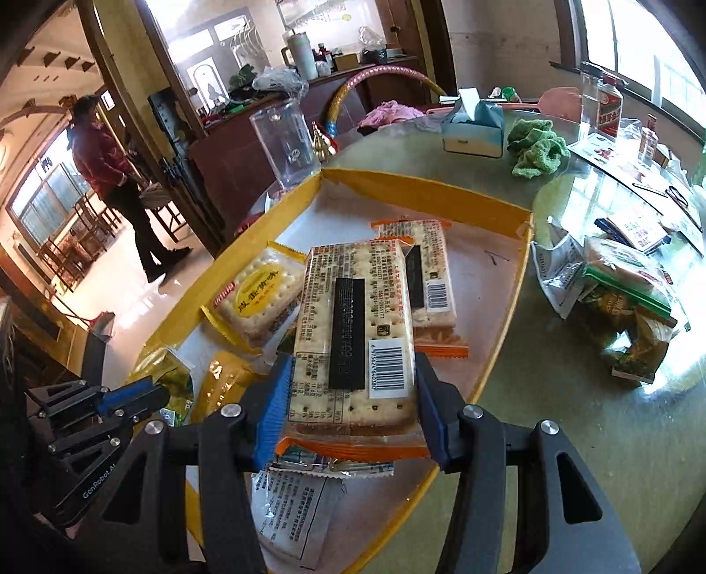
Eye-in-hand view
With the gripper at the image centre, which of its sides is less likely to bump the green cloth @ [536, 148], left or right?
left
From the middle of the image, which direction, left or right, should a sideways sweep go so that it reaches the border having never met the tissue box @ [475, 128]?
left
